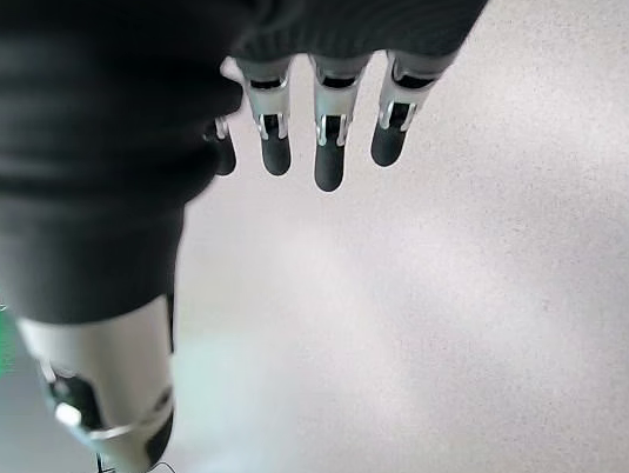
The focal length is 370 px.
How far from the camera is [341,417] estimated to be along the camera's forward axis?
0.899 meters

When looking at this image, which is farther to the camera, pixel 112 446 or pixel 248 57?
pixel 248 57

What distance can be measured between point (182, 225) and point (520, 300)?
63.8cm

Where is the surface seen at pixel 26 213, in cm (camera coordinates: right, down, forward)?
(-4.0, -0.3, 4.8)

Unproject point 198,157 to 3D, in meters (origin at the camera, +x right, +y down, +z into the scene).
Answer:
(-0.019, -0.013, 0.060)

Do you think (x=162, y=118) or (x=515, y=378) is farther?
(x=515, y=378)

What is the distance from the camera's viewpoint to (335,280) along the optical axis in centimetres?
88.2

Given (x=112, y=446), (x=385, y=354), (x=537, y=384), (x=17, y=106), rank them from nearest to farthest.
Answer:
(x=17, y=106), (x=112, y=446), (x=537, y=384), (x=385, y=354)

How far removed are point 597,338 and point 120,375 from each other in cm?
63.1

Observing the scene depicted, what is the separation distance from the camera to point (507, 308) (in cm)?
61.1

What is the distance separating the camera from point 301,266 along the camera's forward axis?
96.7 cm

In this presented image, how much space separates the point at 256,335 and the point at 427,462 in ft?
1.976

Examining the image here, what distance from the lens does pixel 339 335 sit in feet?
2.912

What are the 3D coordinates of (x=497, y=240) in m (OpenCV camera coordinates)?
(0.287, 0.008, 0.617)

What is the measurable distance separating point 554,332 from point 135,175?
0.649 m

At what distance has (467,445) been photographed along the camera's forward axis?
26.20 inches

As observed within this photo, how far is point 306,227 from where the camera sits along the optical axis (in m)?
0.944

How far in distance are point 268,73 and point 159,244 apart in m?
0.083

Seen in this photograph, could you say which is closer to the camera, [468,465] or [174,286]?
[174,286]

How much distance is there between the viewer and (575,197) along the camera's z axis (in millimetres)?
541

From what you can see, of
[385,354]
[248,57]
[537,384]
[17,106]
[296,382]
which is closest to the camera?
[17,106]

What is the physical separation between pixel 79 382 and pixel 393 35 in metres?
0.090

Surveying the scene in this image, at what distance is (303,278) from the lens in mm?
961
